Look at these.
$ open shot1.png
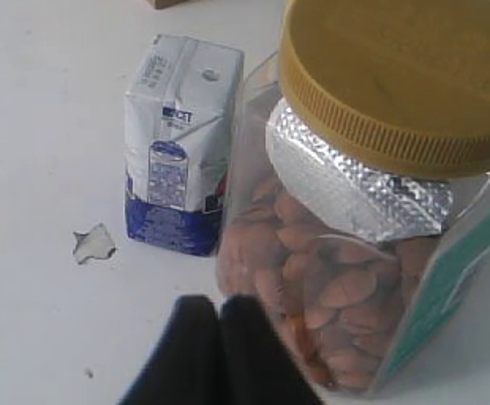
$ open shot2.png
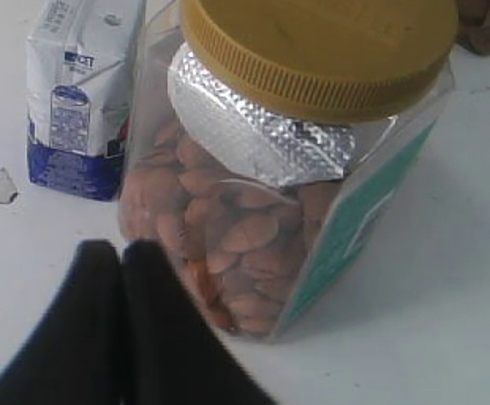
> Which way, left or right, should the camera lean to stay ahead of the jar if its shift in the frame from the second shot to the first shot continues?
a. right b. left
a.
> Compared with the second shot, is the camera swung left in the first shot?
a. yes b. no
a.
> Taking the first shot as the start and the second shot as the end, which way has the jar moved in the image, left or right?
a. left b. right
a.
